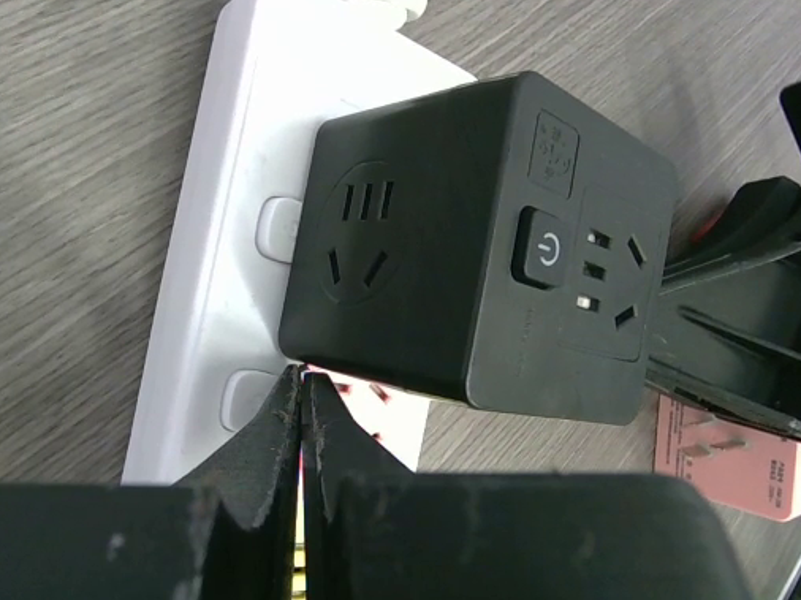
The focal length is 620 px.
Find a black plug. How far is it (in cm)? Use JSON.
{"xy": [485, 228], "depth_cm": 10.4}
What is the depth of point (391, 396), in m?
0.171
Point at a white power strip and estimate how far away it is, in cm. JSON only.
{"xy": [299, 62], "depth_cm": 14.6}
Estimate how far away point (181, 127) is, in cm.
16.3
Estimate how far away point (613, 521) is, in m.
0.033
